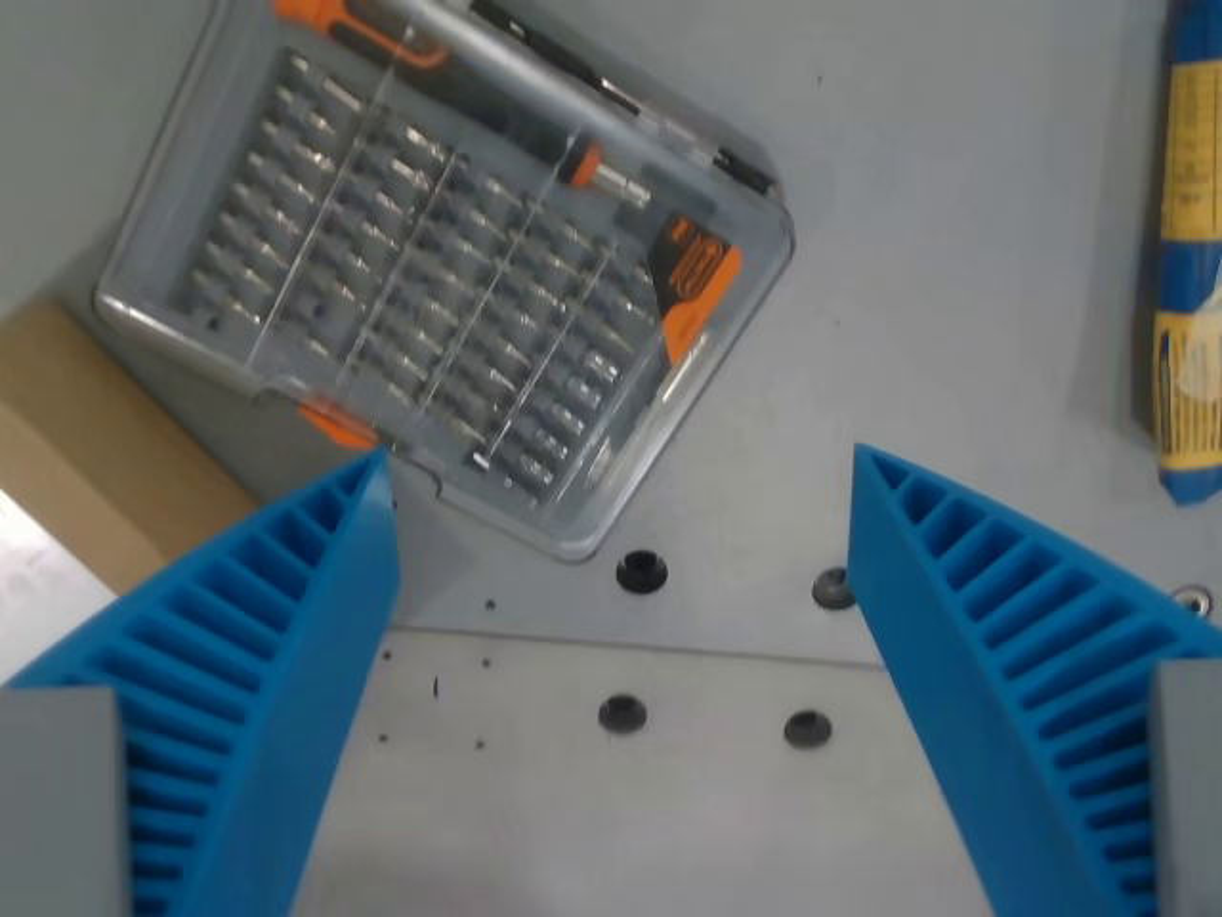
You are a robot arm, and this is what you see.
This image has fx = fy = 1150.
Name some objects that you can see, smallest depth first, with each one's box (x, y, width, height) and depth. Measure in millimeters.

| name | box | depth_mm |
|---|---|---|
| brown cardboard box | [0, 304, 256, 290] | 332 |
| clear plastic screwdriver set | [97, 0, 695, 560] | 338 |

